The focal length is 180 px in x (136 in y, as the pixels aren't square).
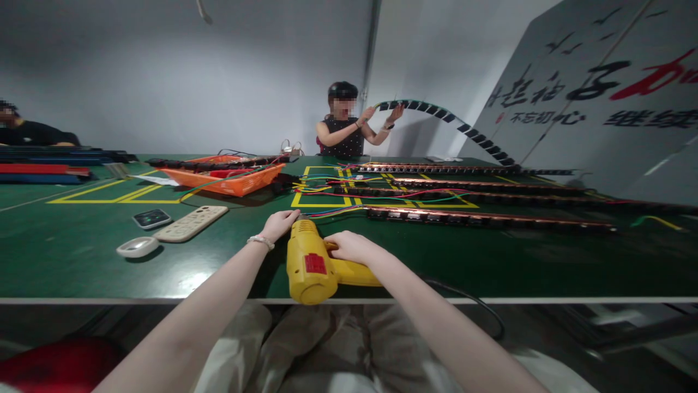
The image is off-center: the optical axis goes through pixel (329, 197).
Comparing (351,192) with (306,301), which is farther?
(351,192)

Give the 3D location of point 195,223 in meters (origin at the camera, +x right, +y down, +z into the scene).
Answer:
(-0.336, 0.087, 0.438)

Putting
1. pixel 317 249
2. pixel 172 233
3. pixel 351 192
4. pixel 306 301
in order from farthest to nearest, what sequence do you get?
pixel 351 192, pixel 172 233, pixel 317 249, pixel 306 301

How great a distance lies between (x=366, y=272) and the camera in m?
0.28

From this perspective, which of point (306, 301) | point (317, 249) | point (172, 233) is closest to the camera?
point (306, 301)

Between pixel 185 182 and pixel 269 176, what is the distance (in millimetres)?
319

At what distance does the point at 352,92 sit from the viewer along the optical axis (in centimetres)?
111.6

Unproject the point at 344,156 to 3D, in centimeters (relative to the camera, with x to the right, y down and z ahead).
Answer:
(11.0, -41.1, 133.3)

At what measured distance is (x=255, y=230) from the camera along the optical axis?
436 mm

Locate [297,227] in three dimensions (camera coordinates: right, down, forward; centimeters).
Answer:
(-6.9, 8.7, 37.0)

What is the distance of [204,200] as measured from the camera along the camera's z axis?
57.5 cm

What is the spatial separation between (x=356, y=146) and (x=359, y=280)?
1.28 meters

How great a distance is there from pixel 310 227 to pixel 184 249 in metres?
0.26

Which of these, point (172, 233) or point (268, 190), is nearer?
point (172, 233)

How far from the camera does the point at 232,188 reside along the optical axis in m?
0.58

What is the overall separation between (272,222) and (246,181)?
303 millimetres

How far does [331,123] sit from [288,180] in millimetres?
861

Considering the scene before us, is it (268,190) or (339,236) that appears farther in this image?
(268,190)

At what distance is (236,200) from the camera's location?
58.5 cm

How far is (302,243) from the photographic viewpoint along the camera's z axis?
12.26 inches

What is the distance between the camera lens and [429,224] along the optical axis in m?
0.48

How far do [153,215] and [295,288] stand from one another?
0.49m

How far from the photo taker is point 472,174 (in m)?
0.89
